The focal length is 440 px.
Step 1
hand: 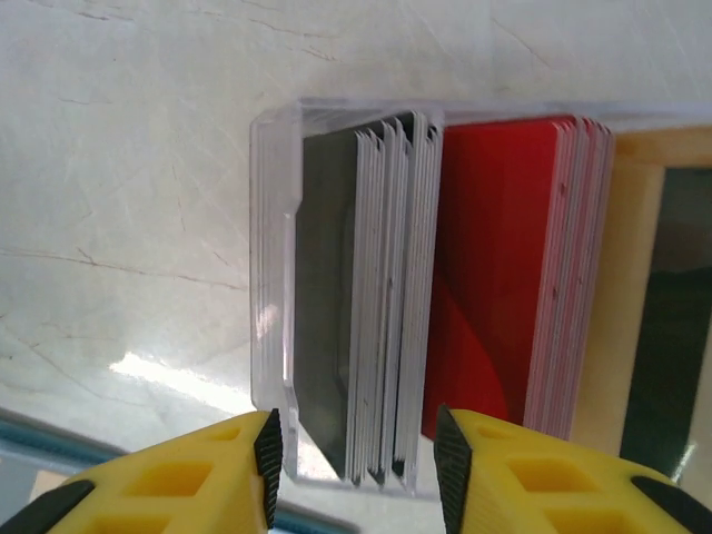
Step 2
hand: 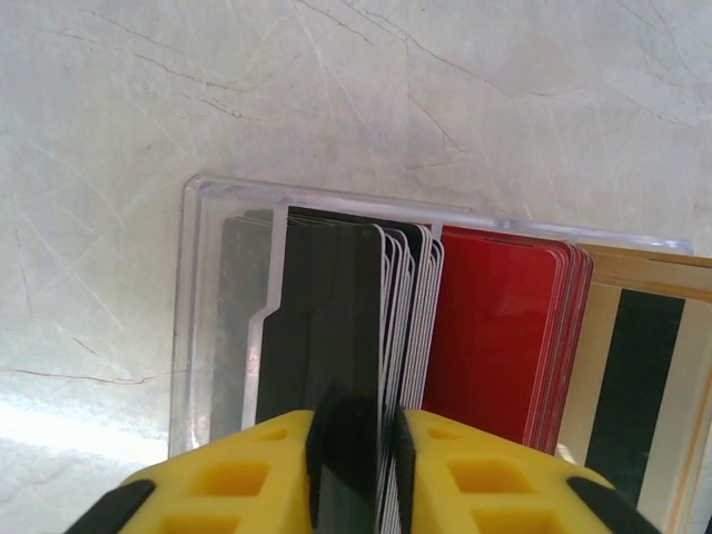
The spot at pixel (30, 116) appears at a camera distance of 10.7 cm.
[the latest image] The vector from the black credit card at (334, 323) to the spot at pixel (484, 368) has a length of 4.3 cm.
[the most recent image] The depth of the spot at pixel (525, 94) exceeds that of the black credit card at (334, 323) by 7.1 cm.
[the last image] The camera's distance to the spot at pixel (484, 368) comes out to 10.6 cm.
